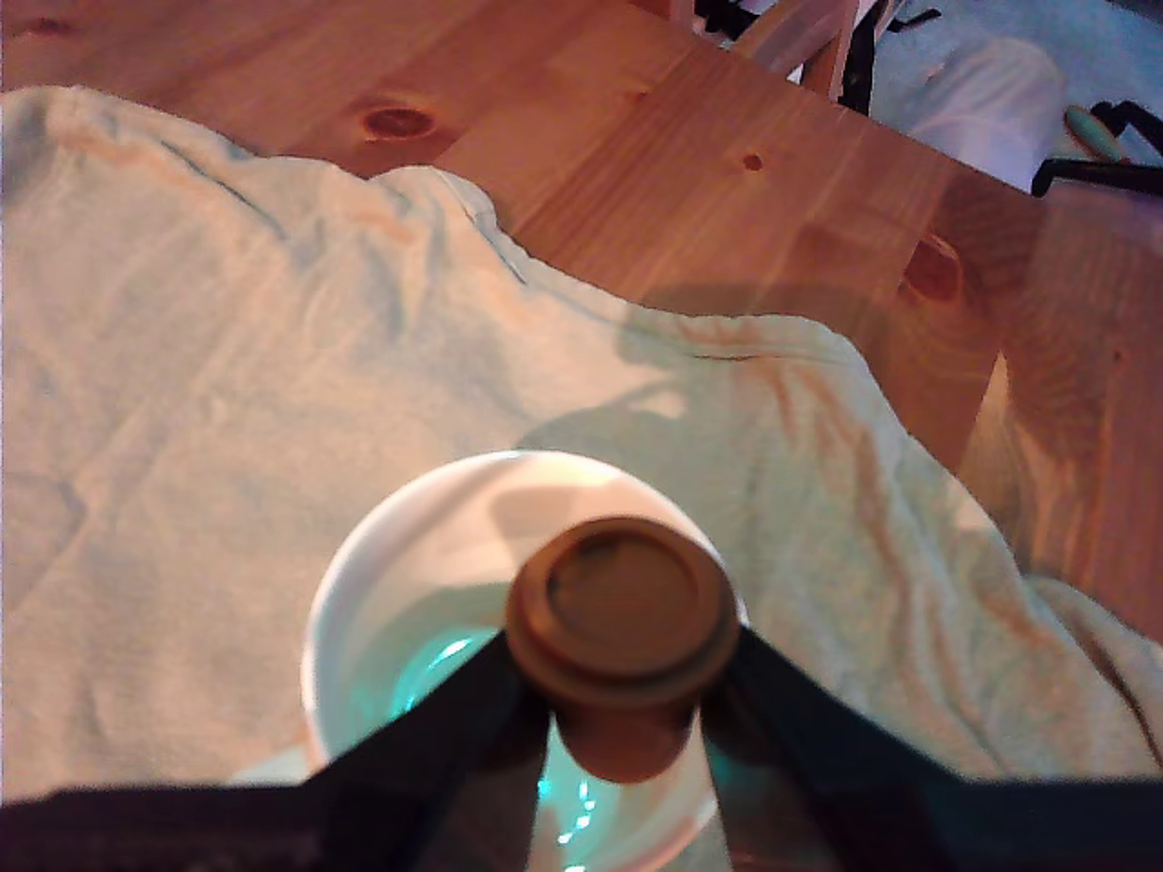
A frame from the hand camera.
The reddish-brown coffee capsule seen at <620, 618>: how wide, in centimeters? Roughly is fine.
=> Approximately 3 cm.
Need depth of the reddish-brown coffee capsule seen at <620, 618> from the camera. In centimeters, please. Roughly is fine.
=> Approximately 10 cm.
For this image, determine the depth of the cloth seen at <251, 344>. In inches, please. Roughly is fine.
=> Approximately 10 in.
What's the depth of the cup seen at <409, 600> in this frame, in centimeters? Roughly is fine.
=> Approximately 17 cm.
